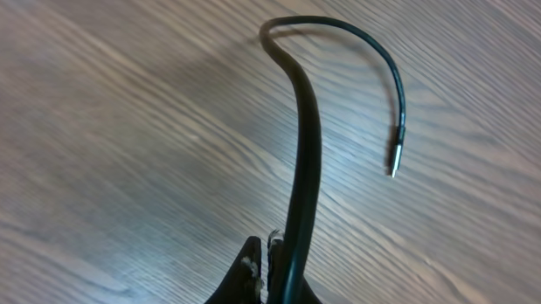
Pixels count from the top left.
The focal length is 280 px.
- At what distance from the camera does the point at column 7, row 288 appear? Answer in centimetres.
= 23.0
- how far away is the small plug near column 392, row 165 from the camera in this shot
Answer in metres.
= 0.241
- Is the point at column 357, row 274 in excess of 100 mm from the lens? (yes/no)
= yes
